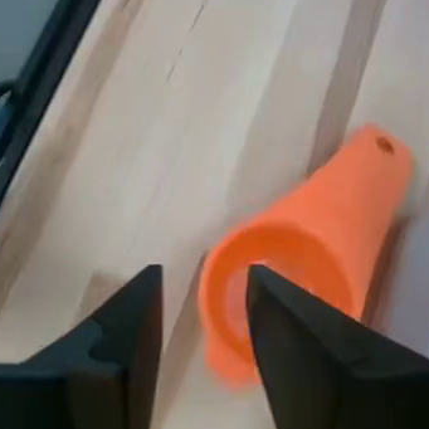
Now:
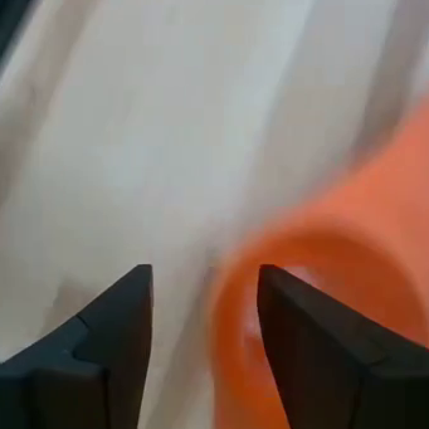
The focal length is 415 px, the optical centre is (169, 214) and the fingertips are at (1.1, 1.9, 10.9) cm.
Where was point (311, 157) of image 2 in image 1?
[273, 176]
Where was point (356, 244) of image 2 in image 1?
[301, 237]
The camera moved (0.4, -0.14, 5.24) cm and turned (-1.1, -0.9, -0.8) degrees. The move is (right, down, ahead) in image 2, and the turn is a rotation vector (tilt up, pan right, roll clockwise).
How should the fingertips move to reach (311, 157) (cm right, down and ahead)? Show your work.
Same point in image 1: (273, 176)
Lens distortion: small
Without the rotation = (273, 176) rotated by (1.1, 0.9, 0.8) degrees = (281, 169)
Parallax in x = 281 - 311 = -30 px
Pixels from centre = 281 - 169 = 112 px
Depth = (focal length × move right - pixels from centre × move ahead) / parallax = (415 × 0.4 - 112 × 5.24) / (-30) = (166 - 586.88) / (-30) = -420.88 / (-30) = 14.0 cm
Right of the camera = (x - centre x) × depth / focal length = (311 - 169) × 14.0 / 415 = 4.8 cm
Down from the camera = (y - centre y) × depth / focal length = (157 - 214) × 14.0 / 415 = -1.9 cm
Offset = (right, down, depth) - fingertips = (4.8, -1.9, 14.0) - (1.1, 1.9, 10.9) = (3.7, -3.8, 3.1) cm
Is that point where the fingertips would close? no
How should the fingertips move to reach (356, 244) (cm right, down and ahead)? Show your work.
Same point in image 1: (301, 237)
Lens distortion: small
Without the rotation = (301, 237) rotated by (1.1, 0.9, 0.8) degrees = (308, 231)
Parallax in x = 308 - 356 = -48 px
Pixels from centre = 308 - 169 = 139 px
Depth = (focal length × move right - pixels from centre × move ahead) / parallax = (415 × 0.4 - 139 × 5.24) / (-48) = (166 - 728.36) / (-48) = -562.36 / (-48) = 11.7 cm
Right of the camera = (x - centre x) × depth / focal length = (356 - 169) × 11.7 / 415 = 5.3 cm
Down from the camera = (y - centre y) × depth / focal length = (244 - 214) × 11.7 / 415 = 0.8 cm
Offset = (right, down, depth) - fingertips = (5.3, 0.8, 11.7) - (1.1, 1.9, 10.9) = (4.2, -1.1, 0.8) cm
Is that point where the fingertips would close? maybe
